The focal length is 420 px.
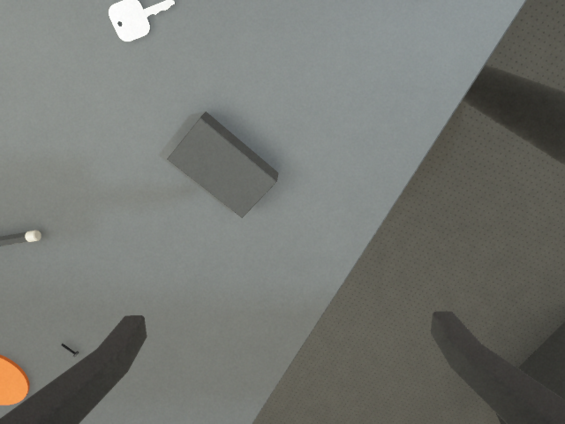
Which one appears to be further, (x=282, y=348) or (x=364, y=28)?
(x=282, y=348)

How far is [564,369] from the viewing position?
1.348 meters

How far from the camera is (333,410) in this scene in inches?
65.99

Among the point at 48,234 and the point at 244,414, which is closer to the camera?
the point at 48,234

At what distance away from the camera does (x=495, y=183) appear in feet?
3.994

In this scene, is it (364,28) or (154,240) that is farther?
(154,240)

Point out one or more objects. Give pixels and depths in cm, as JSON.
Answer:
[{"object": "box", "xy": [223, 165], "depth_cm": 36.0}, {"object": "bolt", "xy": [72, 352], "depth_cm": 49.4}, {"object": "key", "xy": [134, 18], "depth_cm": 33.0}]

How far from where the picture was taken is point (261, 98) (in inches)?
14.02

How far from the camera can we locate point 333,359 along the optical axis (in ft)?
5.099

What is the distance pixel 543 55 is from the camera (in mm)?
1060

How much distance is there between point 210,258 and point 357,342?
1211mm

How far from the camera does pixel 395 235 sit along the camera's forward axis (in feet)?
4.300

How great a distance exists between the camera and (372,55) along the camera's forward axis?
1.103 feet

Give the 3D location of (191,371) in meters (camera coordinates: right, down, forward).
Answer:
(-0.110, 0.191, 0.504)

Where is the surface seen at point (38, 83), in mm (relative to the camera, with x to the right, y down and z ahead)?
(-209, -110, 360)

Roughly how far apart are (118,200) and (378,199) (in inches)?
9.78

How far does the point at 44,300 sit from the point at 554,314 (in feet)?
5.029

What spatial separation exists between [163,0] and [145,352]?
14.84 inches
